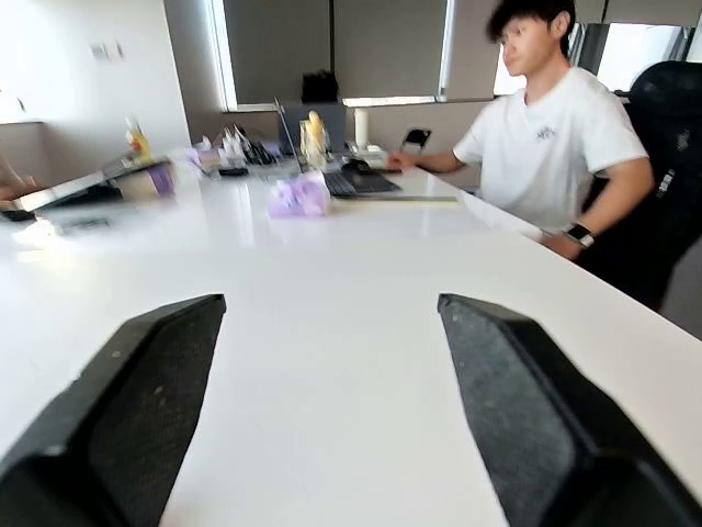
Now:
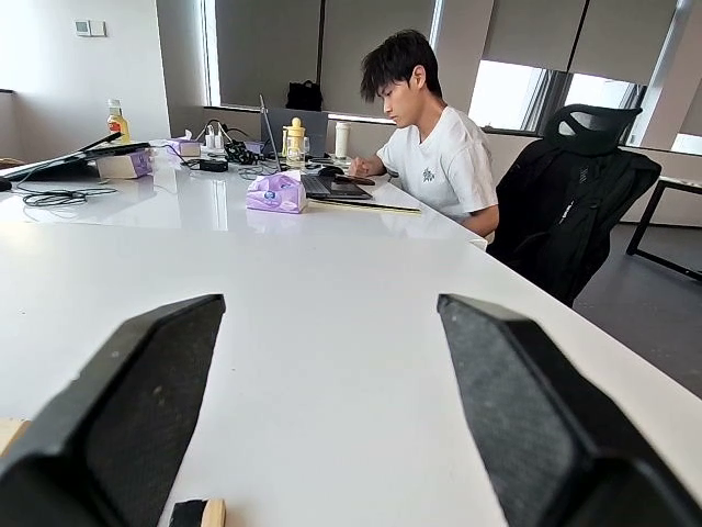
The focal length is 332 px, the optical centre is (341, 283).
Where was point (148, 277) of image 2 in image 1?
hidden
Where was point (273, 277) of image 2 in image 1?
[301, 296]
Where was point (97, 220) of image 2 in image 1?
[121, 246]
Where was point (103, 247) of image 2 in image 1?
[127, 277]
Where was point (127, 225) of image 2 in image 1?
[151, 249]
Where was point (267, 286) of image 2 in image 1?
[295, 307]
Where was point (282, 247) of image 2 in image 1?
[308, 258]
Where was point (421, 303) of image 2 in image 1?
hidden
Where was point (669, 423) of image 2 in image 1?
out of view
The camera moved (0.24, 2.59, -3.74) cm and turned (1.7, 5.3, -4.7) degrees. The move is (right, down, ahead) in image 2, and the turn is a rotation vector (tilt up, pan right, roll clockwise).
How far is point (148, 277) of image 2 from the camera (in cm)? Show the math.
In image 1: hidden, so can't triangulate
Depth ≈ 35.4 cm
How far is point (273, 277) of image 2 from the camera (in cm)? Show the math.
In image 1: (301, 296)
Lens distortion: small
With the camera's turn undone = (301, 296) rotated by (-1.7, -5.3, 4.7) degrees = (268, 302)
Shift in y = 302 - 277 = 25 px
Pixels from centre = 302 - 283 = 19 px
Depth = (focal length × move down - pixels from centre × move ahead) / shift = (332 × 2.59 - 19 × (-3.74)) / 25 = (859.88 - (-71.06)) / 25 = 930.94 / 25 = 37.2 cm
